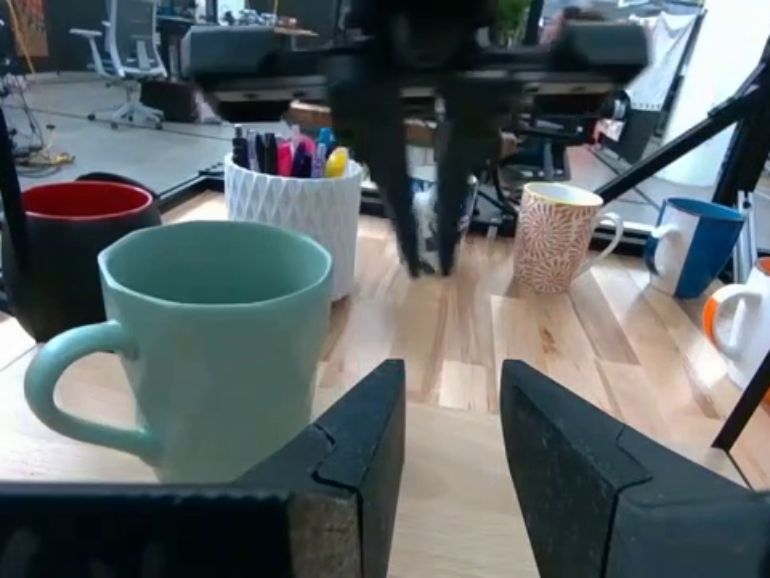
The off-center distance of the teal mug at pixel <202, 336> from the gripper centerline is 3.2 inches to the left.
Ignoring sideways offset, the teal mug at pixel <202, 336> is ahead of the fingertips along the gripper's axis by 2.4 inches.
